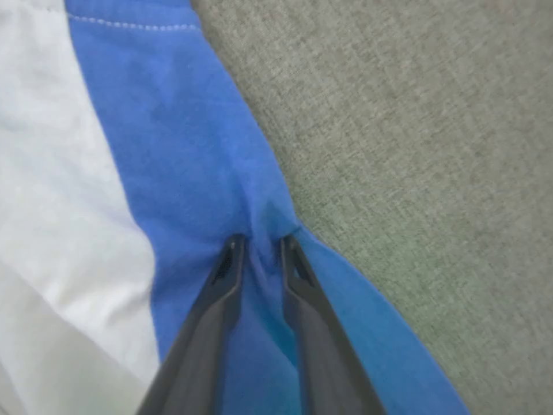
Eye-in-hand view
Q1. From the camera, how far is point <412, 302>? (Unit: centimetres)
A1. Approximately 10.0 centimetres.

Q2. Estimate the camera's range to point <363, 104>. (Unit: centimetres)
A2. It's 8.7 centimetres away.

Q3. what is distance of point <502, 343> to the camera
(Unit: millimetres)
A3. Point <502, 343> sits about 110 millimetres away.

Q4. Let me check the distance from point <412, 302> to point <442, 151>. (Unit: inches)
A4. 2.0 inches

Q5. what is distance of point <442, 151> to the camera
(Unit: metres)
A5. Point <442, 151> sits about 0.094 metres away.

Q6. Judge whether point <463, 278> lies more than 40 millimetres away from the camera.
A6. yep

